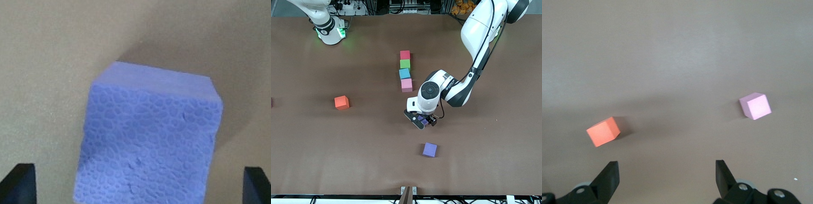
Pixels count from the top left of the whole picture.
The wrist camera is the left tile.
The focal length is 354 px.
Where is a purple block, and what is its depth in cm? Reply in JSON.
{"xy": [148, 143], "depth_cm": 15.6}
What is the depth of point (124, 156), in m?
0.16
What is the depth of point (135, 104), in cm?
15.4
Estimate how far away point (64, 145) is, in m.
0.22
